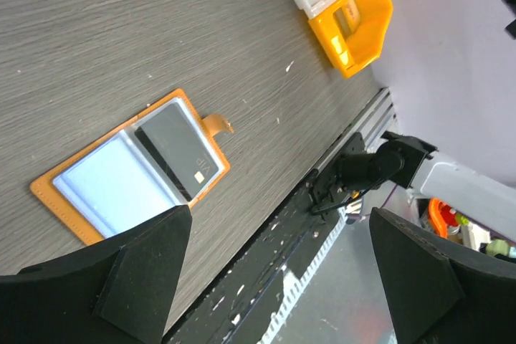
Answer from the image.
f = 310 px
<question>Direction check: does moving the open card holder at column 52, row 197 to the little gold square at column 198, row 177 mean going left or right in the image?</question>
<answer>Right</answer>
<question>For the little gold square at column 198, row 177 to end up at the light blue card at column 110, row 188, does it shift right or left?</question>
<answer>Left</answer>
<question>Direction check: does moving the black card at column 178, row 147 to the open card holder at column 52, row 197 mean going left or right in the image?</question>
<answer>Left</answer>
